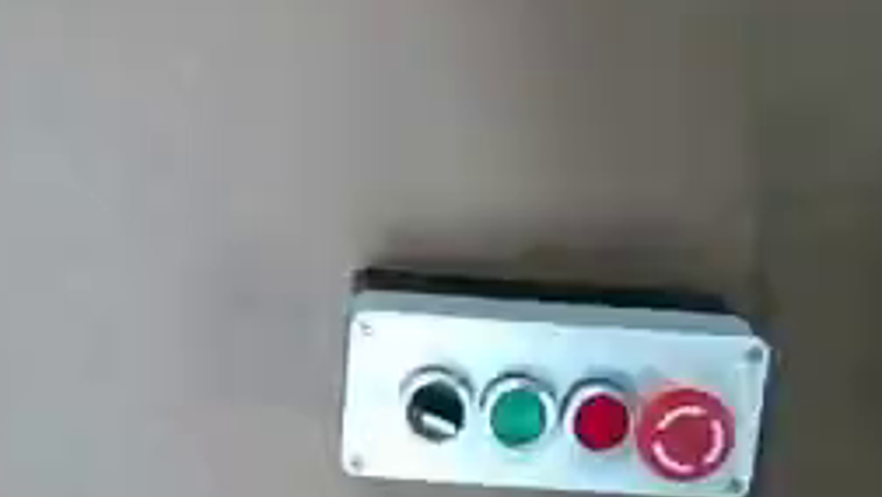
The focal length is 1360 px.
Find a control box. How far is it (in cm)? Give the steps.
Location: (558, 397)
Endpoints: (345, 367), (764, 398)
Span in pixels = √((764 − 345)² + (398 − 367)²) = 420 px
True span ≈ 17.1 cm
Depth = focal length × true span / span in pixels = 1360 × 17.1 / 420 = 55.4 cm
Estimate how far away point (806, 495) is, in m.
0.634
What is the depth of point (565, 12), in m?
0.589
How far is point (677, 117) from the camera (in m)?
0.599
